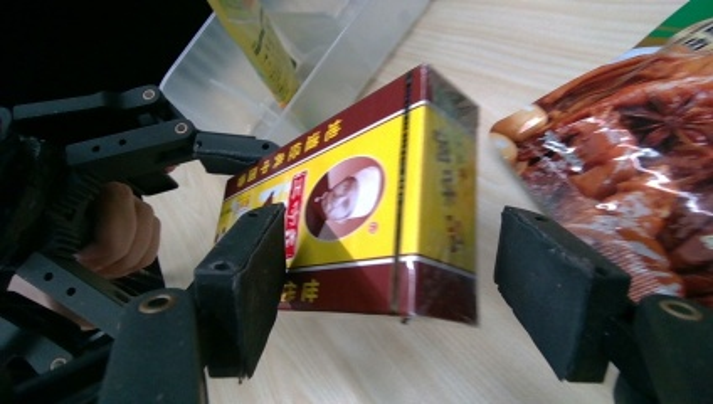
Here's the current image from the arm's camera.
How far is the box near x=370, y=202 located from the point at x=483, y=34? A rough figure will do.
Straight line: 21 cm.
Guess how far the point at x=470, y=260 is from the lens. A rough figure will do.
Roughly 9 cm.
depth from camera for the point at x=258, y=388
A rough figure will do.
That's 22 cm.
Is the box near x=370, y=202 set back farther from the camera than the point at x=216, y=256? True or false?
true
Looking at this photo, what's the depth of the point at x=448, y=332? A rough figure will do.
Looks like 17 cm.
